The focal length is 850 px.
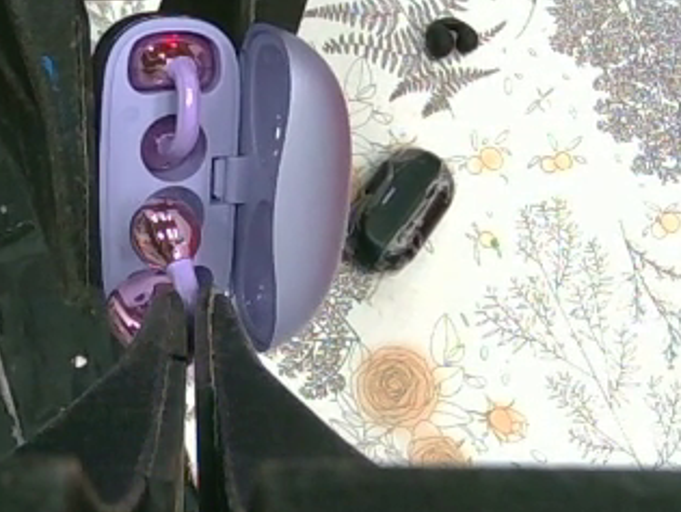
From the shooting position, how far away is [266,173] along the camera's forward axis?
6.10 inches

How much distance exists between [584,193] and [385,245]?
11.5 centimetres

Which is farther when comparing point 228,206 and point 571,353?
point 571,353

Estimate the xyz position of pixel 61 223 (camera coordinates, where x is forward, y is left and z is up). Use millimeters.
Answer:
(161, 55, 6)

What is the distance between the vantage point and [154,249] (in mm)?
157

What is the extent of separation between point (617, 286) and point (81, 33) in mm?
361

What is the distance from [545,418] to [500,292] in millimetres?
64

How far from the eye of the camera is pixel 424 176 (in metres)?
0.428

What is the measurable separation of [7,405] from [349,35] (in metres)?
0.264

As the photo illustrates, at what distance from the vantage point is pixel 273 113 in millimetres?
152

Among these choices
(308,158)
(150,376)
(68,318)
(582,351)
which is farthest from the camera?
(582,351)

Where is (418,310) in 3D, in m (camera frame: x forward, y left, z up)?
(0.441, -0.037, -0.027)

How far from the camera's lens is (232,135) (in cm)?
16.3

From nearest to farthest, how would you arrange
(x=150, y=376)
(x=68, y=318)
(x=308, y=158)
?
(x=150, y=376), (x=308, y=158), (x=68, y=318)

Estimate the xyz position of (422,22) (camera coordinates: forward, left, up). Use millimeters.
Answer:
(466, -44, 127)

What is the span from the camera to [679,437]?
17.58 inches

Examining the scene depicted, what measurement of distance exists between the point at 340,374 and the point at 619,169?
180 millimetres

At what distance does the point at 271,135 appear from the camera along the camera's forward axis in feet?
0.502

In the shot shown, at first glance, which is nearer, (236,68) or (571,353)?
(236,68)

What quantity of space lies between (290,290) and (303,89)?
0.121 ft

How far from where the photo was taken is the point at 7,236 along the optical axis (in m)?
0.423

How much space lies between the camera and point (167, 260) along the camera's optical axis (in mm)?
157

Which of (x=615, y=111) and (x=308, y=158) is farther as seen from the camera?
(x=615, y=111)
